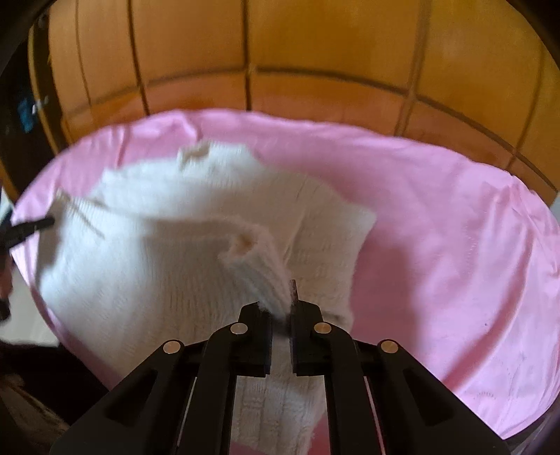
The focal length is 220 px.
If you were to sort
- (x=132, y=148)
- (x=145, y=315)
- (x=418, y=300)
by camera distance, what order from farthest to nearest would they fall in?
1. (x=132, y=148)
2. (x=418, y=300)
3. (x=145, y=315)

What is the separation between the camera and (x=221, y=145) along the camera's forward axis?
400 mm

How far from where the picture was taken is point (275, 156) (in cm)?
37.7

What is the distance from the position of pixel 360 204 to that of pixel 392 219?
0.053 m

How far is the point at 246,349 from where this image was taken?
79mm

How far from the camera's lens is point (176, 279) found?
0.628 feet

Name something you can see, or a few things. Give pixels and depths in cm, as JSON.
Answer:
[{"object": "pink cloth", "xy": [455, 245], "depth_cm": 26.3}, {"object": "sweater", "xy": [157, 273], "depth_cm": 19.5}]

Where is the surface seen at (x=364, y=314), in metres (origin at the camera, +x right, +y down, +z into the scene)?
(0.088, 0.085, 0.208)

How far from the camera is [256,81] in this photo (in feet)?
1.424

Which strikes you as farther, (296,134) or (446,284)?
(296,134)

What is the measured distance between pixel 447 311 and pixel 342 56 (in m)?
0.511

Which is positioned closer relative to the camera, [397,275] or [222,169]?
[397,275]

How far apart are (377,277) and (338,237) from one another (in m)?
0.069

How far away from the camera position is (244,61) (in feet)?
1.294

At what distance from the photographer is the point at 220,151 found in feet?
1.246

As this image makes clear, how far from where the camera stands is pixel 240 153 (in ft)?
1.203

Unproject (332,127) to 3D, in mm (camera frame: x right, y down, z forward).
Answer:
(119, -252, 454)

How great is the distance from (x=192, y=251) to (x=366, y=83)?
48.9cm
